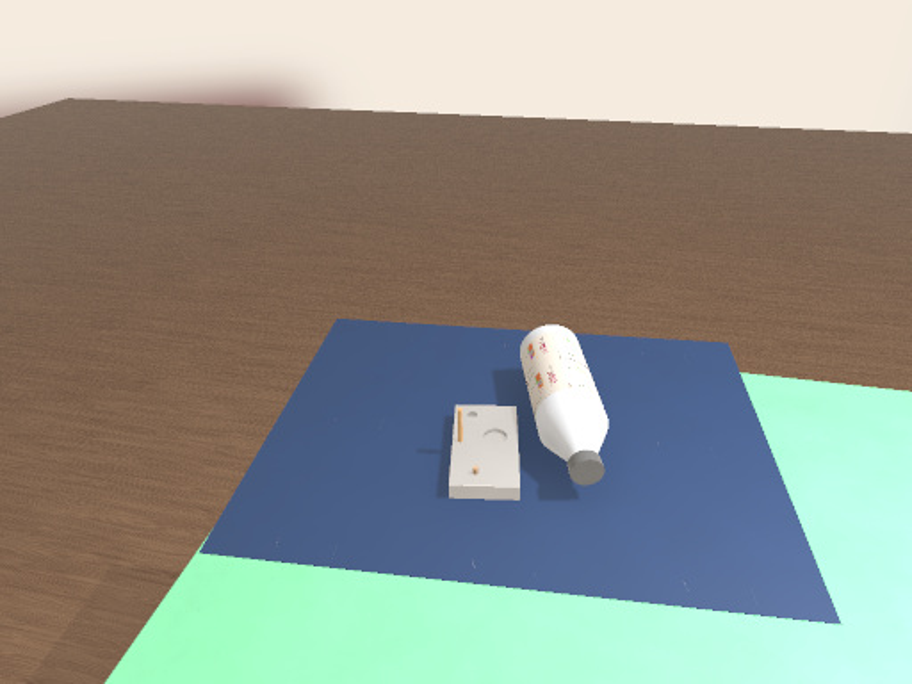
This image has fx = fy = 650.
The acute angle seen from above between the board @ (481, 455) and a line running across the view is 87°.
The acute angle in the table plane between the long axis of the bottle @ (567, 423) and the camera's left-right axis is 87°.
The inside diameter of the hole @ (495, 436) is 2cm.
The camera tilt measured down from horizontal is 32°.
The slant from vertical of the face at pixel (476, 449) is 89°.
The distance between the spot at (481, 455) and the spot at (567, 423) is 9cm.
